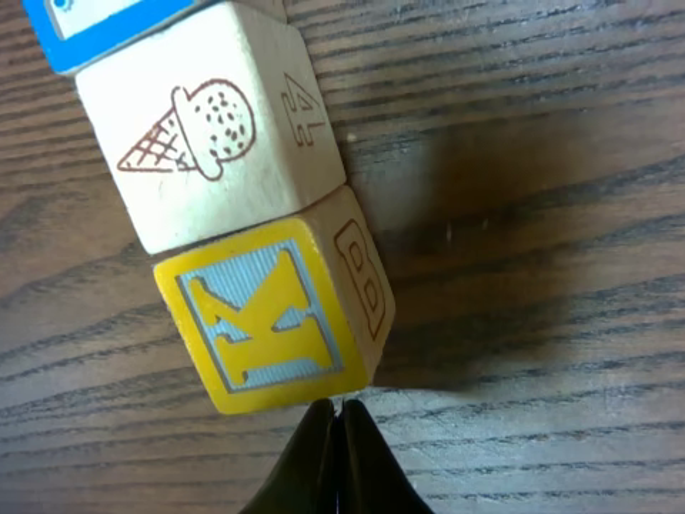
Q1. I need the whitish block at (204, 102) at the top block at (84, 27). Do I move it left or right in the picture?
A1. left

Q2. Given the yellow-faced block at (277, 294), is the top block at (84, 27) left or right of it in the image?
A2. left

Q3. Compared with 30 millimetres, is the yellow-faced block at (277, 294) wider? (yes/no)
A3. Yes.

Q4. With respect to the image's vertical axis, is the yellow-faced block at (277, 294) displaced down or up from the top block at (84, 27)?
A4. down

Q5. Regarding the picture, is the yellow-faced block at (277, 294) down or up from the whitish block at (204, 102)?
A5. down

